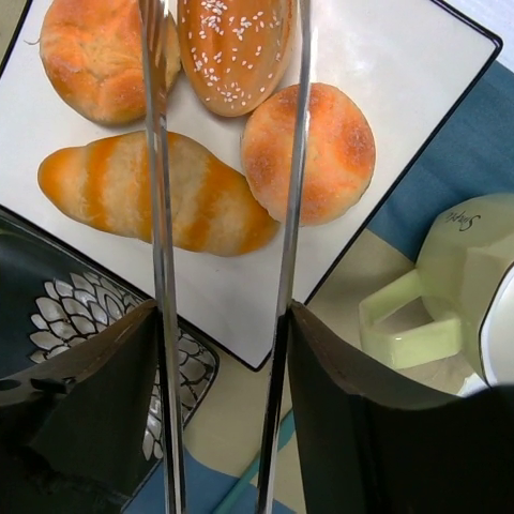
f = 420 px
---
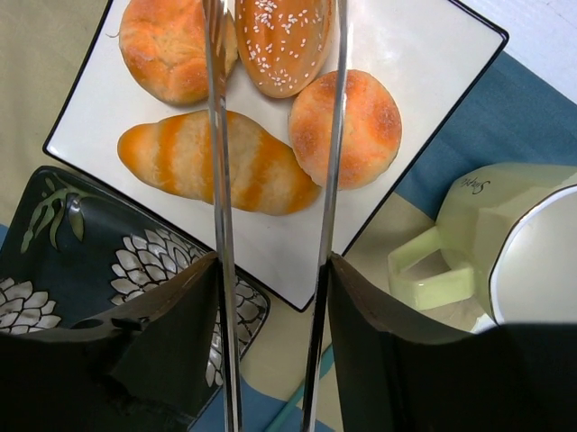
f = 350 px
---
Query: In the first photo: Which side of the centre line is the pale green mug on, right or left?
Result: right
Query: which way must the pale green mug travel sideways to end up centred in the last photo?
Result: left
